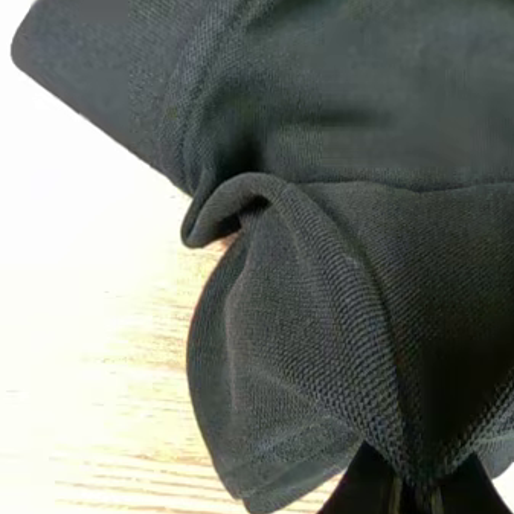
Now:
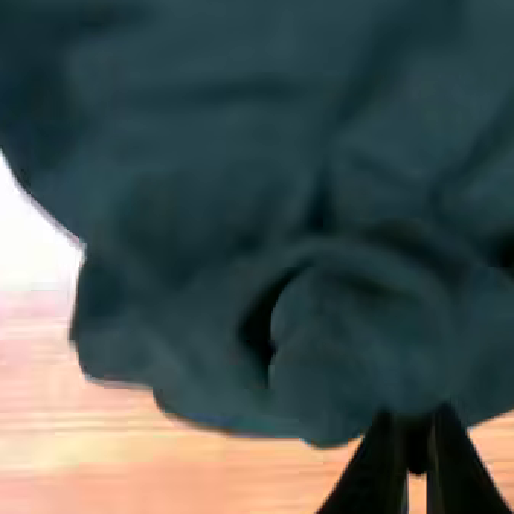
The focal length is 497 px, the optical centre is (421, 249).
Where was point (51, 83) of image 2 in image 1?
[241, 156]
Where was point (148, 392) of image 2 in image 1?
[215, 463]
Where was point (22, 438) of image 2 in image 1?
[60, 492]
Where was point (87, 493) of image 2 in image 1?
out of view
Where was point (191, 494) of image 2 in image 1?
out of view
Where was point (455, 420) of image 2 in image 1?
on the gripper
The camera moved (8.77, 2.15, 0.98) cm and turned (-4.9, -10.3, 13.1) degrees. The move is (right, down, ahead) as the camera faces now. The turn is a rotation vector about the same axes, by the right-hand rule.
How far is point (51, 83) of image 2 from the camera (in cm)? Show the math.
Match in image 1: (241, 156)
Lens distortion: too large to triangulate
Depth by eye ≈ 16.7 cm
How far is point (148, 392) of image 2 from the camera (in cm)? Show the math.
Match in image 1: (215, 463)
Lens distortion: small
Corrected for the turn = (215, 463) rotated by (4.9, 10.3, -13.1) degrees = (362, 434)
Parallax in x = 362 - 148 = 214 px
Pixels from centre = 362 - 421 = -59 px
Depth = (focal length * move right - pixels from centre * move ahead) / parallax = (497 * 8.77 - (-59) * 0.98) / 214 = (4358.69 - (-57.82)) / 214 = 4416.51 / 214 = 20.6 cm
